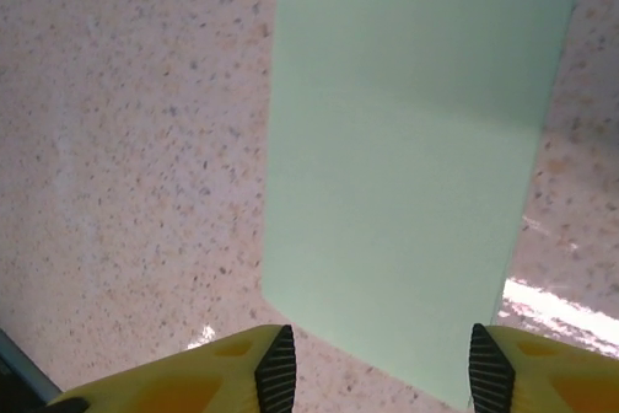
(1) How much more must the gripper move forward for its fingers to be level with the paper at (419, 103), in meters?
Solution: 0.069 m
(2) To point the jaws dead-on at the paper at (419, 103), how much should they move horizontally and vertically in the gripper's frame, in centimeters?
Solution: 1.1 cm right; 2.6 cm up
